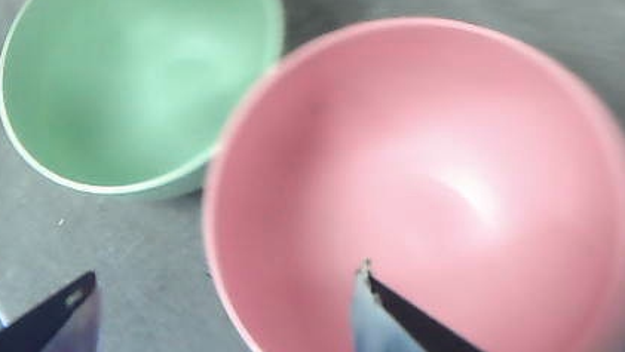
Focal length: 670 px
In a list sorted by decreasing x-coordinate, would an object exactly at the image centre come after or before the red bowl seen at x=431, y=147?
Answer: after
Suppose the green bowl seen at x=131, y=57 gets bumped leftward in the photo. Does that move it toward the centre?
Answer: no
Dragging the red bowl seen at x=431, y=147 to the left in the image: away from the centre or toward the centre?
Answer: toward the centre
